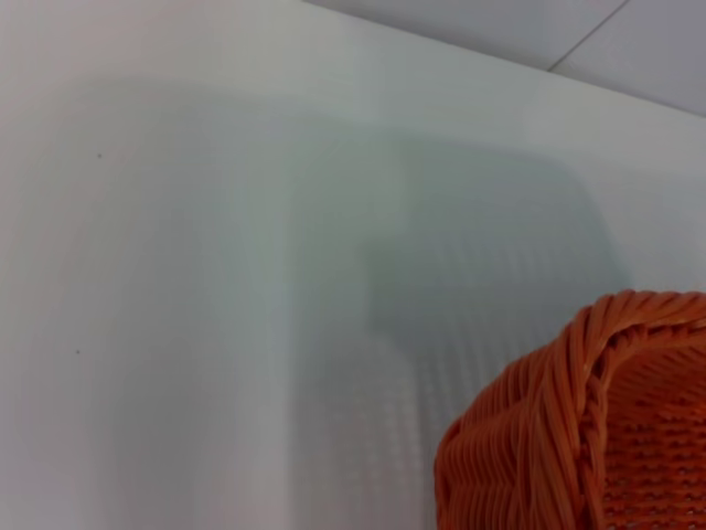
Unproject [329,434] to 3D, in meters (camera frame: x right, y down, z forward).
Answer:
(-0.008, 0.079, 0.320)

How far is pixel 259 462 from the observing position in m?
0.300

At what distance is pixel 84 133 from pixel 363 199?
0.147 metres

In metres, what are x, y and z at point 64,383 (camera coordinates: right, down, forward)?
(-0.114, 0.047, 0.276)

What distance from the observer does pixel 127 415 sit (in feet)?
0.926

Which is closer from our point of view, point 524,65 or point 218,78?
point 218,78

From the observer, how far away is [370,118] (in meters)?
0.399

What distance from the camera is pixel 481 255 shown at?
0.401 m

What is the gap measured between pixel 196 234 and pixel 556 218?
24.1cm

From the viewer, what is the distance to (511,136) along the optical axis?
44.9 cm

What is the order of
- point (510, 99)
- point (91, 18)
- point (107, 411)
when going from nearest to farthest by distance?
point (107, 411) → point (91, 18) → point (510, 99)

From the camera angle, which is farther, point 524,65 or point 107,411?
point 524,65

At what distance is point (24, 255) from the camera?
28.6cm

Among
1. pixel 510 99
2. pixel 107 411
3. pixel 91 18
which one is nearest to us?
pixel 107 411

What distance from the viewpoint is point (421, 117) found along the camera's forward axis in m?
0.418

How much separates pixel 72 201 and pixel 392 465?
194 millimetres

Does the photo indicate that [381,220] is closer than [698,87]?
Yes

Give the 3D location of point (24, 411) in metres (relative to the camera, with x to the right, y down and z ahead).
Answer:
(-0.126, 0.056, 0.266)

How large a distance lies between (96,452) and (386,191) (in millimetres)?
205

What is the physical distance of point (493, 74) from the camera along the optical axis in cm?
46.2

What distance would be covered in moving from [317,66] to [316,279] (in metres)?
0.133

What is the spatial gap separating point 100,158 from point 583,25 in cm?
32.2

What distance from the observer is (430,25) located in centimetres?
44.7
